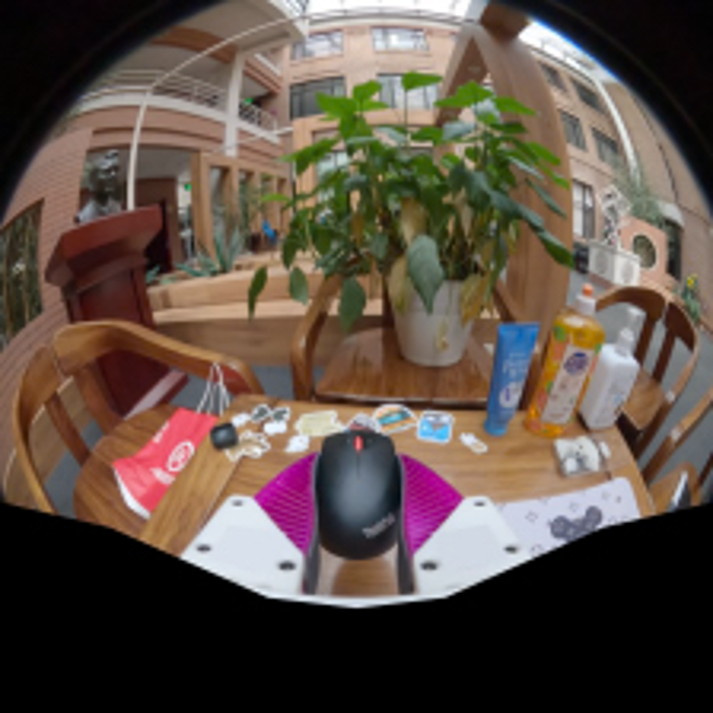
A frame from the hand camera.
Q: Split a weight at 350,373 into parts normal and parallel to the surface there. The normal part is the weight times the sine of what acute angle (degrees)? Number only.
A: 89
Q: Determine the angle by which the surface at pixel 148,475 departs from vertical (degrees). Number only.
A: 64
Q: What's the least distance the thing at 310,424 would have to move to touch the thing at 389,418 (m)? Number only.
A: 0.05
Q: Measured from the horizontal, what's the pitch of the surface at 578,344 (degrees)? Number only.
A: 89
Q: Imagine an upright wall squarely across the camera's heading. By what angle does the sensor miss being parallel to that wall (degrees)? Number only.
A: 28
